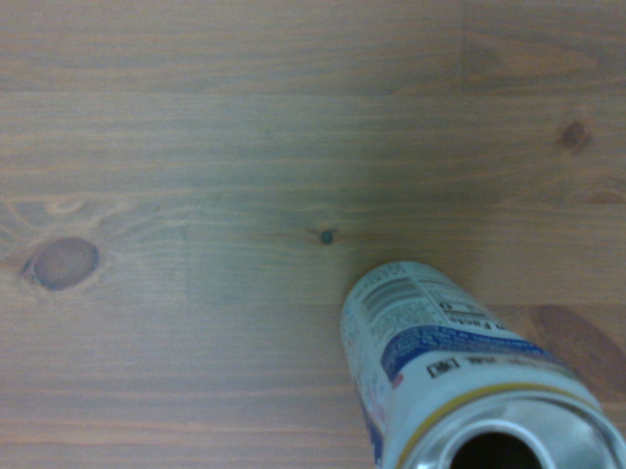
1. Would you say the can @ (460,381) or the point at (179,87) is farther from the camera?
point at (179,87)
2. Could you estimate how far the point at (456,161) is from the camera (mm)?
258
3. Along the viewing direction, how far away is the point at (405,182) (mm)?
258
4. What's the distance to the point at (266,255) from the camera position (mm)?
260
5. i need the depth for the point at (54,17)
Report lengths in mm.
245
